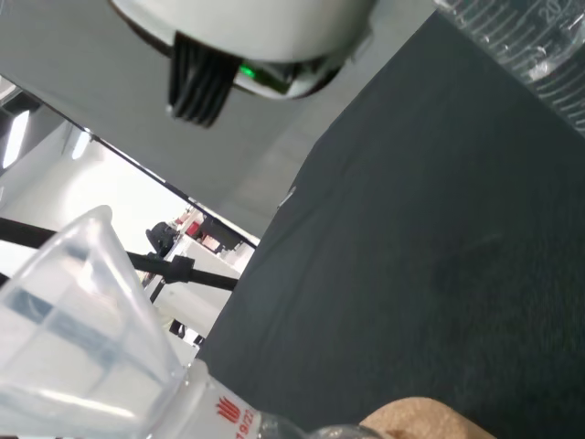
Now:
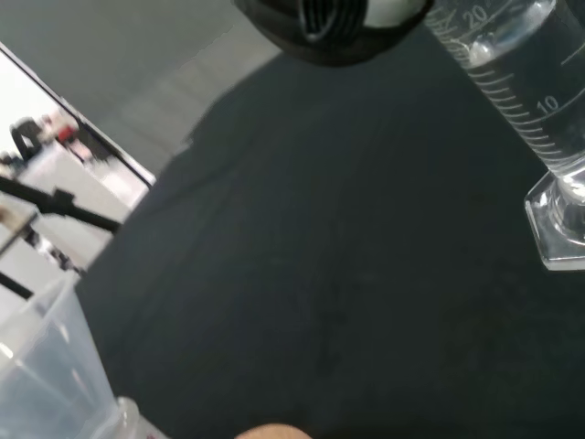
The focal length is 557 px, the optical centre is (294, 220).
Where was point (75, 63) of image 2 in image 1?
[189, 156]
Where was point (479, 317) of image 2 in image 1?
out of view
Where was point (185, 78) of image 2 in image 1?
[287, 145]
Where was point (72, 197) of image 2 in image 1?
[192, 261]
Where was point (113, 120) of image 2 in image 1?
[230, 200]
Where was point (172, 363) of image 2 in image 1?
[291, 387]
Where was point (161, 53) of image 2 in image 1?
[262, 128]
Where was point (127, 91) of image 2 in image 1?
[238, 171]
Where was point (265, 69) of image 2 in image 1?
[355, 102]
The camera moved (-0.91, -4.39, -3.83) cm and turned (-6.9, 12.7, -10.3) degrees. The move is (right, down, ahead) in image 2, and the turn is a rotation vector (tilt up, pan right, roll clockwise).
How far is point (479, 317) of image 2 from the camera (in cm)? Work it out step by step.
In image 1: out of view, so can't triangulate
Estimated depth ~ 22.5 cm
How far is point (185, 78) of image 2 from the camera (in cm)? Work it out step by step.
In image 1: (287, 145)
Lens distortion: small
With the camera's turn undone = (287, 145) rotated by (6.9, -12.7, 10.3) degrees = (181, 61)
Parallax in y = 61 - 78 = -17 px
Pixels from centre = 61 - 220 = -159 px
Depth = (focal length * move down - pixels from centre * move ahead) / parallax = (557 * (-4.39) - (-159) * (-3.83)) / (-17) = (-2445.23 - 608.97) / (-17) = -3054.2 / (-17) = 179.7 cm
